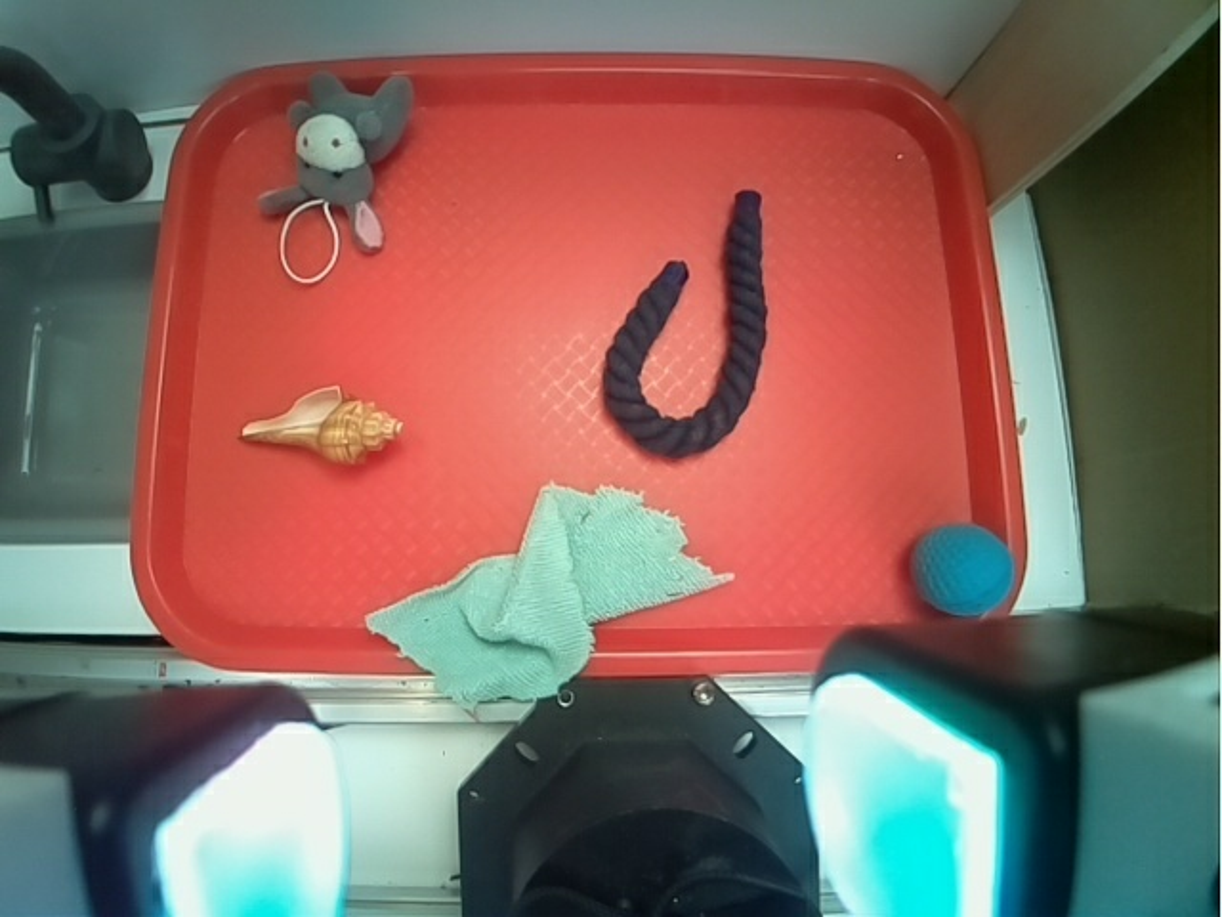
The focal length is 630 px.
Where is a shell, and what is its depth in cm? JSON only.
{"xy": [325, 426], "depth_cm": 25.6}
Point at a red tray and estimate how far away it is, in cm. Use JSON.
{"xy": [573, 117], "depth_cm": 30.2}
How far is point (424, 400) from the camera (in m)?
0.286
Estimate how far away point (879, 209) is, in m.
0.298
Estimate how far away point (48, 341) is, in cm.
29.7
